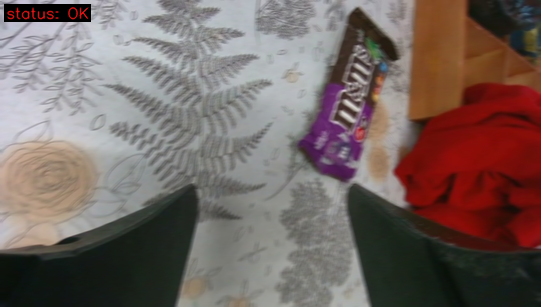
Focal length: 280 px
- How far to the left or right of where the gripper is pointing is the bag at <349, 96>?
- Right 5.8 cm
